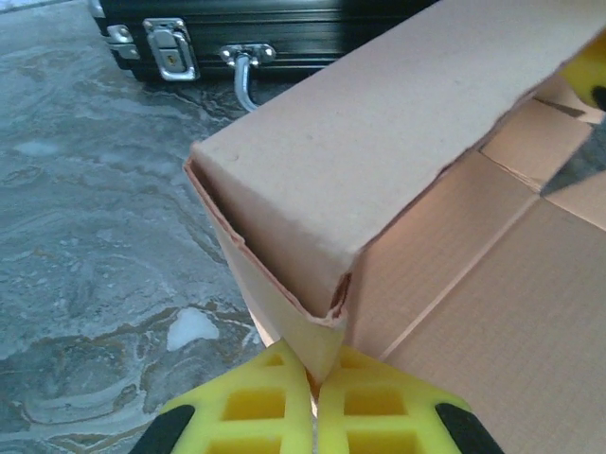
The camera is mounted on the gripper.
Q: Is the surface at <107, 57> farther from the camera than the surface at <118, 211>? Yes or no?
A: Yes
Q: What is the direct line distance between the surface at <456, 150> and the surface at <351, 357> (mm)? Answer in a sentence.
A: Between the surface at <456, 150> and the surface at <351, 357>, the distance is 48 mm.
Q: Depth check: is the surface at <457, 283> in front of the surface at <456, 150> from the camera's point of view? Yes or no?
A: No
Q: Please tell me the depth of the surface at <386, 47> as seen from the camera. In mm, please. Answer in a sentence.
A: Relative to the camera, the surface at <386, 47> sits at a depth of 84 mm.
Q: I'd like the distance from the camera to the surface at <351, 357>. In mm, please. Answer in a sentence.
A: Judging by eye, the surface at <351, 357> is 82 mm from the camera.
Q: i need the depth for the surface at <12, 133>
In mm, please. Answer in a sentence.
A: The surface at <12, 133> is at a depth of 252 mm.
